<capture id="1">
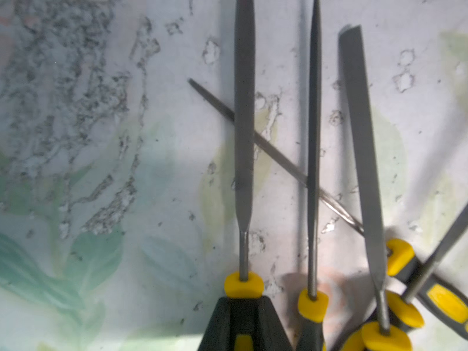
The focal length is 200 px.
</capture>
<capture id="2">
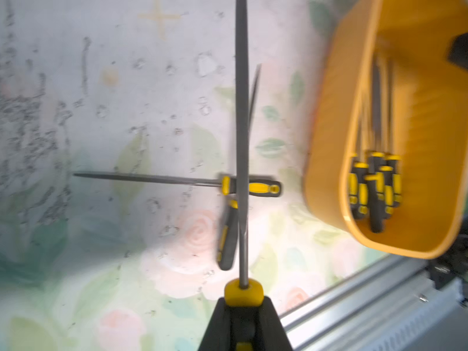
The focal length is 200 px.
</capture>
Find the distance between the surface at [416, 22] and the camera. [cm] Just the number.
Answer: 20.2
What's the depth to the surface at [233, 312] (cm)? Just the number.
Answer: 7.7
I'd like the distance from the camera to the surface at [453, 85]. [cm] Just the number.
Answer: 21.3
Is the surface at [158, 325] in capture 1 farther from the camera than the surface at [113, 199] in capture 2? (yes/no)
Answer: no
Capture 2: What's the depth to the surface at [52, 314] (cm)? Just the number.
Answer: 15.1
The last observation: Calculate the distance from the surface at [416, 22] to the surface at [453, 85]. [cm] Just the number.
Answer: 7.9
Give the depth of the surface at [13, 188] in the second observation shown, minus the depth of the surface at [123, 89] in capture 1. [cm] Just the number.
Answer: 6.5
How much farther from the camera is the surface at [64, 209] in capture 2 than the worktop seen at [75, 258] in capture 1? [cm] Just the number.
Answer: 6.1
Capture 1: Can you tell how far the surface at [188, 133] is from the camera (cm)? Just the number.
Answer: 8.2
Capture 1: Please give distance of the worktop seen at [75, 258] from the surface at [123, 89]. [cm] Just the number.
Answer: 7.3
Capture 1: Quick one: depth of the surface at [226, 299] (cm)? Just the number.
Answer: 8.6
